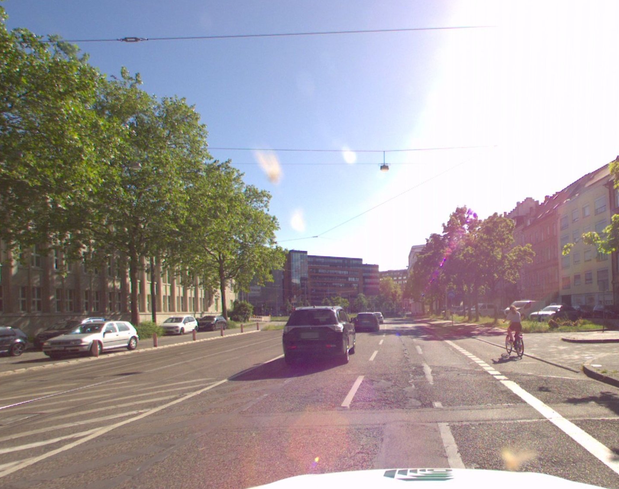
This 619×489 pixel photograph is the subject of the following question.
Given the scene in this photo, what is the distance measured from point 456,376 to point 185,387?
19.6 ft

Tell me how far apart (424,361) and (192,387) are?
20.0ft

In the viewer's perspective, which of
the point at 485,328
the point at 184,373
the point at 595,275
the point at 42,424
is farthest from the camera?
the point at 595,275

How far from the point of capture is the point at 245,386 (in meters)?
9.16

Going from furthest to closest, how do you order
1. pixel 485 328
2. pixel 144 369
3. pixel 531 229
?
pixel 531 229, pixel 485 328, pixel 144 369

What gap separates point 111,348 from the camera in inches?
807

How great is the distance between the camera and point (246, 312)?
2686 inches

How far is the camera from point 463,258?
114ft

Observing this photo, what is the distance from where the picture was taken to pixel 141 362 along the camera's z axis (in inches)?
619

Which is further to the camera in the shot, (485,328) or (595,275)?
(595,275)

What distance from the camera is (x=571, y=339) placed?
49.9 ft

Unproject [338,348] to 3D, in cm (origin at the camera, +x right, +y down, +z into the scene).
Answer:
(80, 270, 1097)

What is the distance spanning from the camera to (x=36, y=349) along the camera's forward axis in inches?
1028

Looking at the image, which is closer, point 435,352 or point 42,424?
point 42,424

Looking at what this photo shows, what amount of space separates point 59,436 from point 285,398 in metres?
3.17

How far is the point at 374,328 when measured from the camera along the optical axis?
28756 millimetres

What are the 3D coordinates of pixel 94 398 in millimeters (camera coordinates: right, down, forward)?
(-4041, 3018, 9090)

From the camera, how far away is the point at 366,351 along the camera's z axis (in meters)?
15.1

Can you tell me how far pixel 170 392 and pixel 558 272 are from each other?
58552mm

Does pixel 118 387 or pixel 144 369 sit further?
pixel 144 369

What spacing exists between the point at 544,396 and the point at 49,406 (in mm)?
8810

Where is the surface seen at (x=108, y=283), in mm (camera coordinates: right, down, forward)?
(-19033, 4243, 47721)

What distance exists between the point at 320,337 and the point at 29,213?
782 inches
